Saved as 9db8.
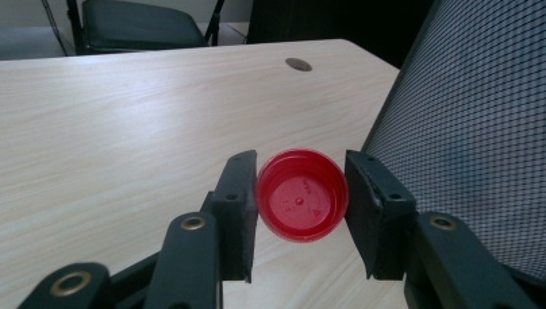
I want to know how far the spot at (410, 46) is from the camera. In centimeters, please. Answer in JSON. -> {"result_cm": 133.4}
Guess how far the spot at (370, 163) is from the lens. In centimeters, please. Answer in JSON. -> {"result_cm": 8.9}
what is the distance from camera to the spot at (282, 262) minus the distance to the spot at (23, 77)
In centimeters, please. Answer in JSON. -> {"result_cm": -8.2}
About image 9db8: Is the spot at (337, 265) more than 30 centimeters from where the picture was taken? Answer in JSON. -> {"result": false}
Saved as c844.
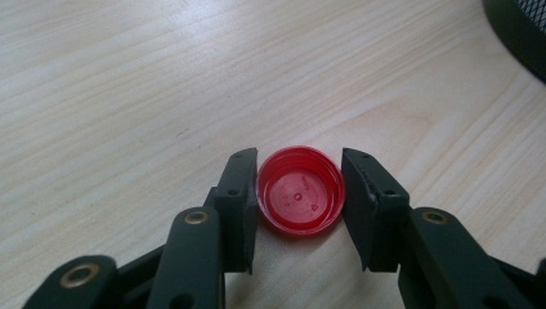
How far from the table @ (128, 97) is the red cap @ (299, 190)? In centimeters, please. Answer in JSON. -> {"result_cm": 9.7}
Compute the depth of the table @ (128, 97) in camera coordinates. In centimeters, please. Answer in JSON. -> {"result_cm": 13.4}
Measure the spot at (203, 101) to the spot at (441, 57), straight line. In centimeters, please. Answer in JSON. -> {"result_cm": 13.0}
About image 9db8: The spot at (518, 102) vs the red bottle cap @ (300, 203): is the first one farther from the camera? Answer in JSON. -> {"result": true}
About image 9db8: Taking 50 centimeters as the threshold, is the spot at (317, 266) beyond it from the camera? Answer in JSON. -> {"result": false}
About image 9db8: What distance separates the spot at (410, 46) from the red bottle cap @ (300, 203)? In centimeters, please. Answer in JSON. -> {"result_cm": 147.5}
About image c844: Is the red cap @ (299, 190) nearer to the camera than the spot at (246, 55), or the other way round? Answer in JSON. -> {"result": "red cap @ (299, 190)"}
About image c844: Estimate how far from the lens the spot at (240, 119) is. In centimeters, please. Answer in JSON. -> {"result_cm": 13.0}
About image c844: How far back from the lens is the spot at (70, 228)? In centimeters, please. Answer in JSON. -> {"result_cm": 10.5}
